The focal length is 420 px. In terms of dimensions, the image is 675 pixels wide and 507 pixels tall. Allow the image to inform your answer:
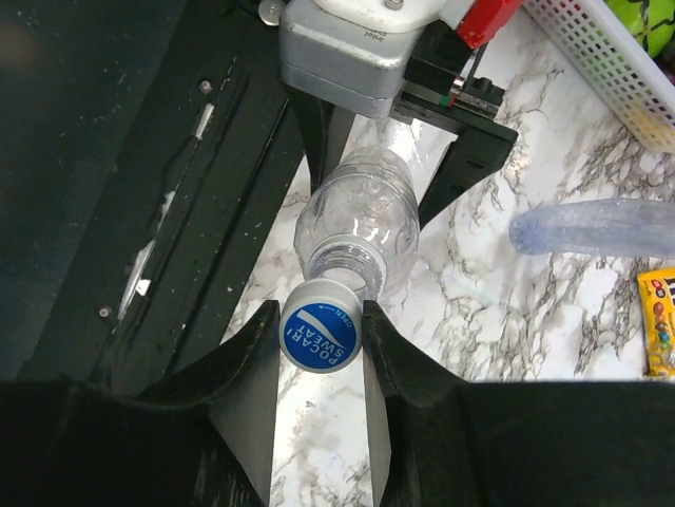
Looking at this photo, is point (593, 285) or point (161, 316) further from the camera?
point (593, 285)

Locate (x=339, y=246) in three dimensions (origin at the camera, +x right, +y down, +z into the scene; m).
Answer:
(-0.001, -0.004, 0.179)

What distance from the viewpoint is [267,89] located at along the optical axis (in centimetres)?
41.6

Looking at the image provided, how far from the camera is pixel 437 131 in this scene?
0.438m

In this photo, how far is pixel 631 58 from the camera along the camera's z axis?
0.357 metres

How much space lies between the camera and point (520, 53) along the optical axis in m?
0.449

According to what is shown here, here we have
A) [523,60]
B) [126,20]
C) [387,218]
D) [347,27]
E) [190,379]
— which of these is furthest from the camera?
[523,60]

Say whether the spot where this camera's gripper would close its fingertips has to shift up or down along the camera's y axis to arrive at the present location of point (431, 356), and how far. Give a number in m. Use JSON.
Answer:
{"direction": "down", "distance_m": 0.088}

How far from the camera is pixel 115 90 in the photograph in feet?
1.297

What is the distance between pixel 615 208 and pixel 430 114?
225mm

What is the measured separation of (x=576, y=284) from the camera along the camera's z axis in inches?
18.26

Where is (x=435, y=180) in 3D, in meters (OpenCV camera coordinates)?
(0.050, -0.040, 0.217)

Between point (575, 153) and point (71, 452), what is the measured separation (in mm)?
529

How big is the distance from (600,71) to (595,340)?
291 millimetres

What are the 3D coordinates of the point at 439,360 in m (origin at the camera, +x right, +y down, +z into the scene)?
(0.107, 0.113, 0.446)

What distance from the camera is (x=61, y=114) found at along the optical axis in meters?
0.390

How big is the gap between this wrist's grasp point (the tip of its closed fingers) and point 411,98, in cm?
10.0

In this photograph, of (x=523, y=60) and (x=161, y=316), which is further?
(x=523, y=60)

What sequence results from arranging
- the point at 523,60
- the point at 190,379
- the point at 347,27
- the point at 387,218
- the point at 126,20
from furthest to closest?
the point at 523,60 > the point at 126,20 > the point at 387,218 > the point at 347,27 > the point at 190,379

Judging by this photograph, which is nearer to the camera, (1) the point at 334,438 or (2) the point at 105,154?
(2) the point at 105,154

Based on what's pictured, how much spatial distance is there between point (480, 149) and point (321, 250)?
81 mm

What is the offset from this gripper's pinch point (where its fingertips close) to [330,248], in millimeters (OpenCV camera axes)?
(2, -23, 30)

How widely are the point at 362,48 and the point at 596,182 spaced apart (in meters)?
0.445

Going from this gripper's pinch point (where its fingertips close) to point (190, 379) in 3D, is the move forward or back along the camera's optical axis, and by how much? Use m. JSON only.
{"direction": "back", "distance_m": 0.069}

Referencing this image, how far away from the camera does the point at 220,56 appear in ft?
1.334

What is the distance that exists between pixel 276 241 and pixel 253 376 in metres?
0.340

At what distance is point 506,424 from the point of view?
0.105 ft
